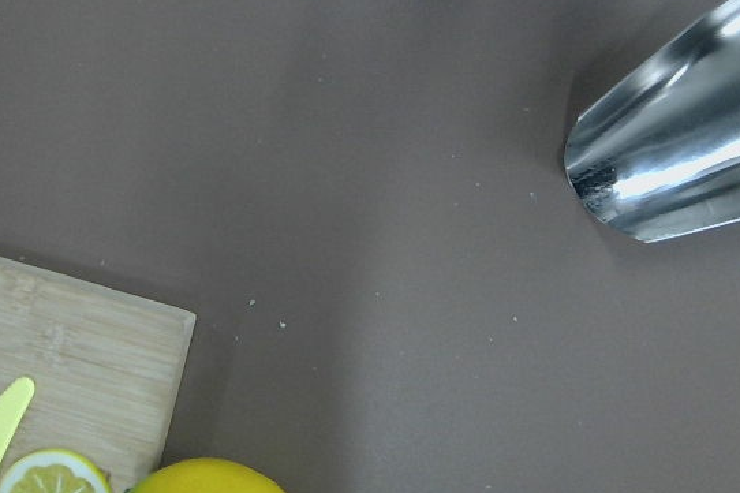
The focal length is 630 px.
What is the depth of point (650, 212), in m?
0.30
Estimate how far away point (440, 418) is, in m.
0.32
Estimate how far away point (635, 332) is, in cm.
31.5
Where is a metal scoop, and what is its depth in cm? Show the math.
Location: (687, 149)
Edge pixels: (674, 40), (724, 223)
Apparent span = √((724 - 674)² + (223 - 40)²) = 190 px
Actual span ≈ 8.9 cm
Distance = focal length · actual span / apparent span = 630 · 8.9 / 190 = 29.5 cm
